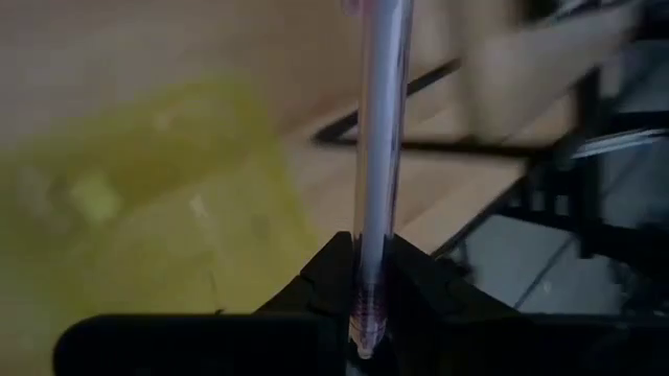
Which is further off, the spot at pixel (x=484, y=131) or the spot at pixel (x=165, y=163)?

the spot at pixel (x=484, y=131)

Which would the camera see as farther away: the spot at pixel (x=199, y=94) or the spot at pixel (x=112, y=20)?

the spot at pixel (x=199, y=94)

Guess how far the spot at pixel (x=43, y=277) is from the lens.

18.0 centimeters

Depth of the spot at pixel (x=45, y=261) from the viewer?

18.0 centimeters

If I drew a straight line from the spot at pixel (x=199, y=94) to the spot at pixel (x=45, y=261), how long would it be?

12.6 centimeters

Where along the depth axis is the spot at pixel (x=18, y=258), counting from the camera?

17.3 centimeters

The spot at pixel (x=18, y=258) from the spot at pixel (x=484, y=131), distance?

43.1 centimeters

